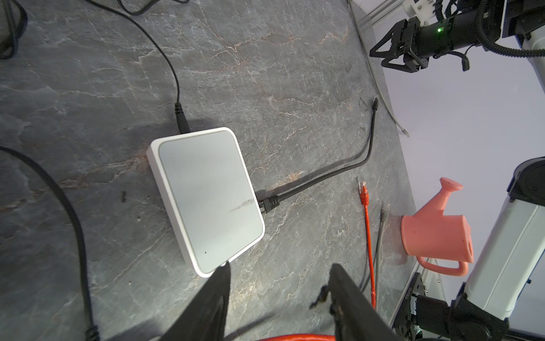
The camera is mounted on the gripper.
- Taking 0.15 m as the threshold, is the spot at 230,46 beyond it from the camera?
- yes
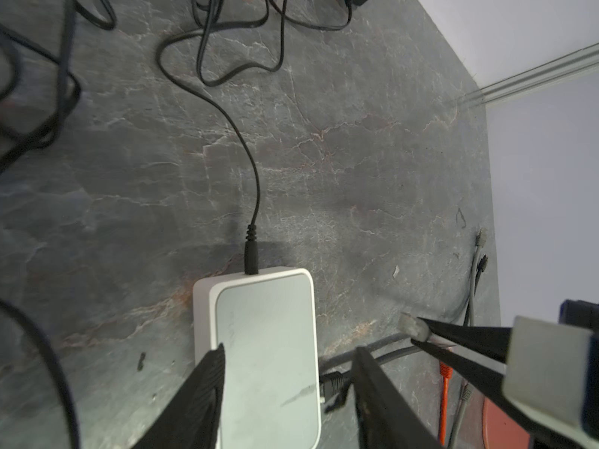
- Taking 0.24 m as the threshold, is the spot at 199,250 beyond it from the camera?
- no
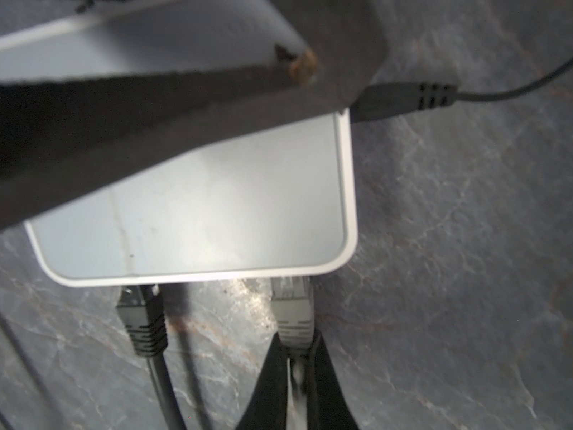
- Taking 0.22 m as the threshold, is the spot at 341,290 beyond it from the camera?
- no
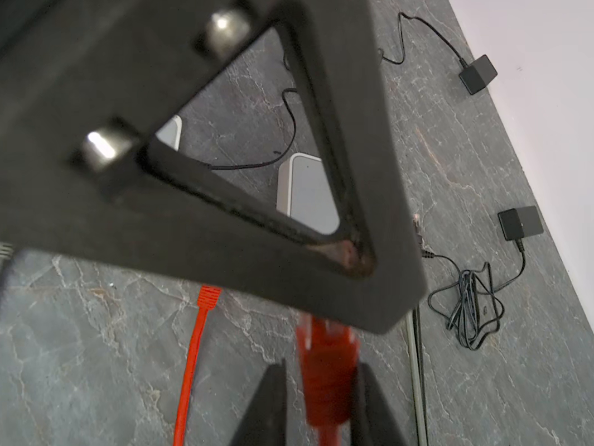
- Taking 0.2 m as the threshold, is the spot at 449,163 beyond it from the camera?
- yes
